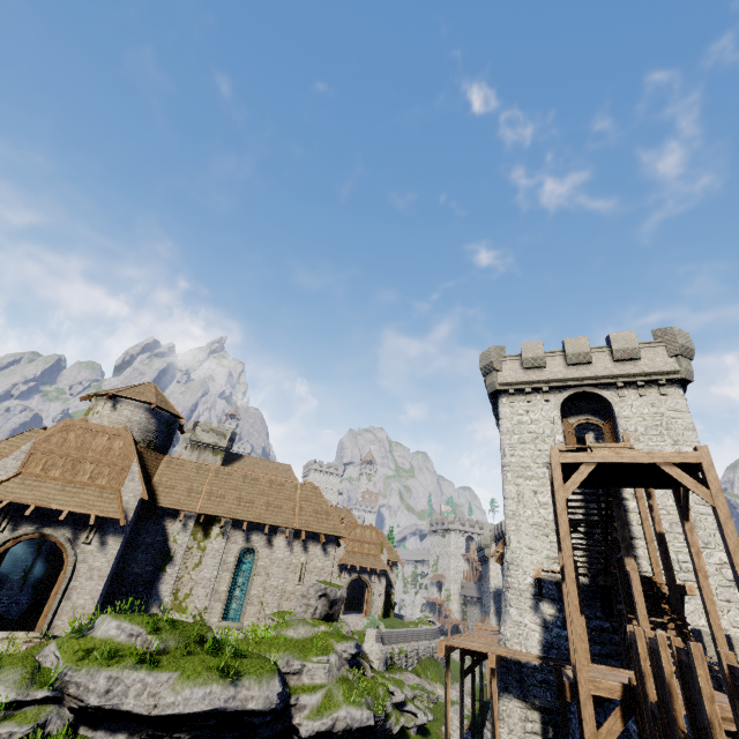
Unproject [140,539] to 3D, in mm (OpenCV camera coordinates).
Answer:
(-12833, 9536, 20688)

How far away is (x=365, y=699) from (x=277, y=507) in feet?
36.8

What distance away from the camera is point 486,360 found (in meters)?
25.4

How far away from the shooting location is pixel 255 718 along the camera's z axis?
1312cm

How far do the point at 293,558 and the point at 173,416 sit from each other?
12.5m

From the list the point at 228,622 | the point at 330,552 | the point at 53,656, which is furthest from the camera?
the point at 330,552

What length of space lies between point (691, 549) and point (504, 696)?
1077cm

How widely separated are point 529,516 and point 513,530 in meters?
1.17

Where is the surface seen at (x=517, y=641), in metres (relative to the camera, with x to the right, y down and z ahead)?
(7.05, 12.91, 17.55)

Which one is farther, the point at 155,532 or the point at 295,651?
the point at 155,532

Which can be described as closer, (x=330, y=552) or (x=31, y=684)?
(x=31, y=684)

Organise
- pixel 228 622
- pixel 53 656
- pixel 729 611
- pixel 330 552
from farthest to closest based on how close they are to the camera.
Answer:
pixel 330 552
pixel 228 622
pixel 729 611
pixel 53 656

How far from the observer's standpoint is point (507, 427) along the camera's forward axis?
23266 mm

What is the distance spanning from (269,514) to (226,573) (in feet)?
12.7

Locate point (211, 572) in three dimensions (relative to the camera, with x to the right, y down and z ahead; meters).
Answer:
(-9.03, 11.61, 21.17)

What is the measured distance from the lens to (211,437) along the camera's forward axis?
6325 centimetres

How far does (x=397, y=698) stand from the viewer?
2145 cm

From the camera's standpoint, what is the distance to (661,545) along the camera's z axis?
14.1 meters

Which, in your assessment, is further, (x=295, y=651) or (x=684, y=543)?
(x=684, y=543)

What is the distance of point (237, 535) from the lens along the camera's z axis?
2259cm

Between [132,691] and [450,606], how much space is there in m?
81.6

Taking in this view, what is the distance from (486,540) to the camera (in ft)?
200

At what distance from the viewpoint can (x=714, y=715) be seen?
4.52 meters
